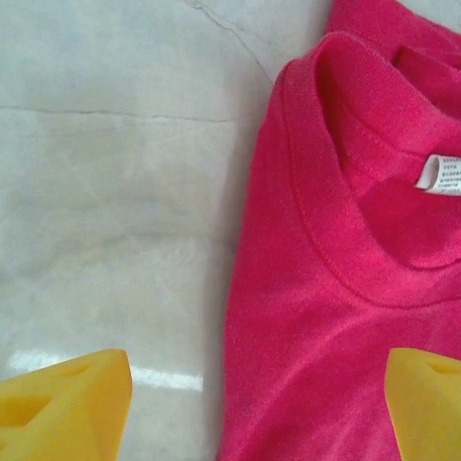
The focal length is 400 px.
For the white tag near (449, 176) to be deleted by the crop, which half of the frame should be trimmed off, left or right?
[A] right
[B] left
A

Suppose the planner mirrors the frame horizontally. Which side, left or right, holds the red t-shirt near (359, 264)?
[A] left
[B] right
A

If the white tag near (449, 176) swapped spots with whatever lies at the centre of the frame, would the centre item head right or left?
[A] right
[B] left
A

